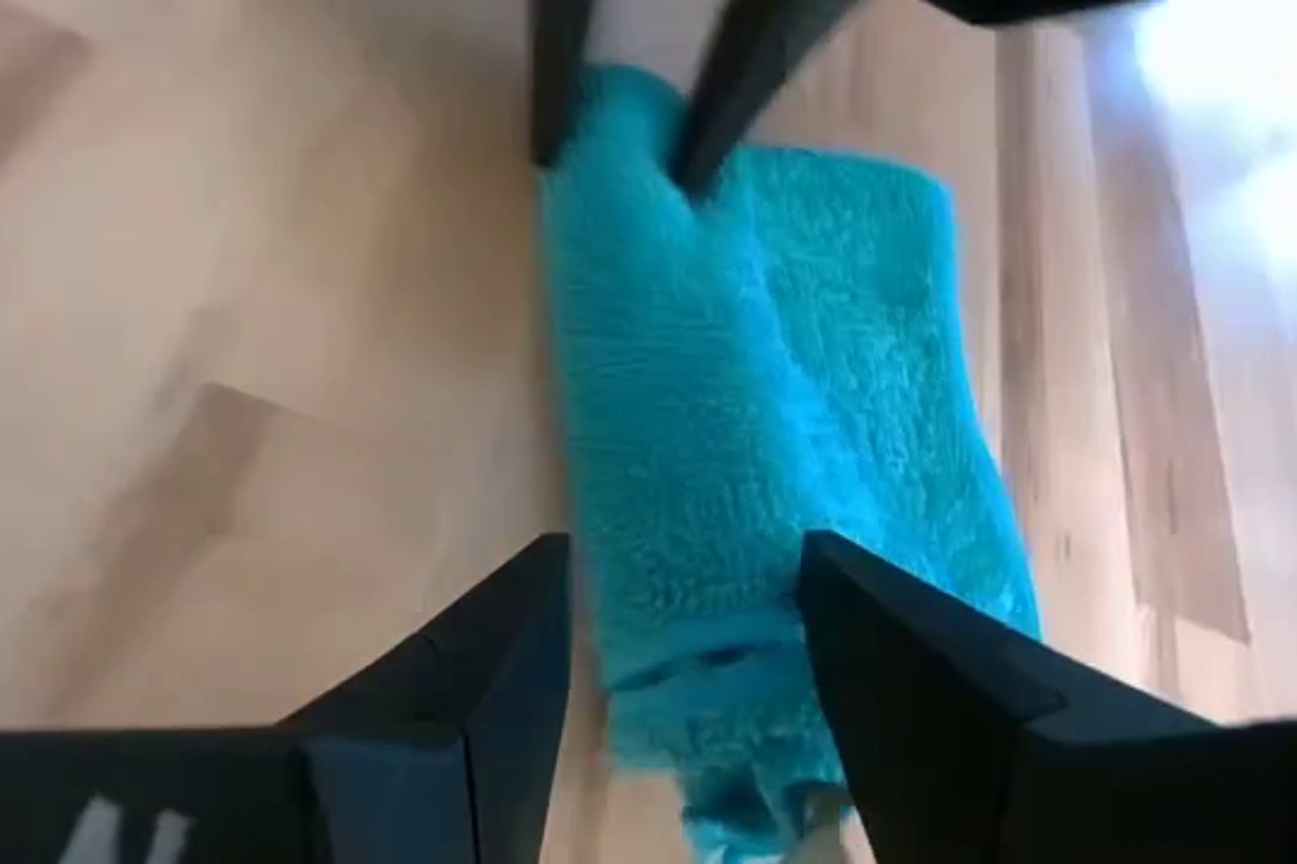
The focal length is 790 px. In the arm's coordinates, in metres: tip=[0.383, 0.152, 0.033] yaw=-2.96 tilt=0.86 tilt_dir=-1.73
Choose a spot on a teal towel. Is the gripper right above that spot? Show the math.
Teal towel: at (775, 453)
Where the gripper would land: (647, 587)
Gap right in the image ~ 0.019 m
Gap up in the image ~ 0.022 m
Image right, in the arm's axes = (cos(yaw), sin(yaw)) = (cos(-2.96), sin(-2.96)) = (-0.984, -0.181)
Image up, in the arm's axes = (-sin(yaw), cos(yaw)) = (0.181, -0.984)
Move = gap right * image right + gap up * image up = 0.019 * (-0.984, -0.181) + 0.022 * (0.181, -0.984) = (-0.015, -0.025) m
New position = tip + move = (0.383, 0.152) + (-0.015, -0.025) = (0.368, 0.127) m
Distance to move = sqrt((-0.015)**2 + (-0.025)**2) = 0.029 m
Lined up (within 0.02 m)? 0.029 >= 0.02, so no
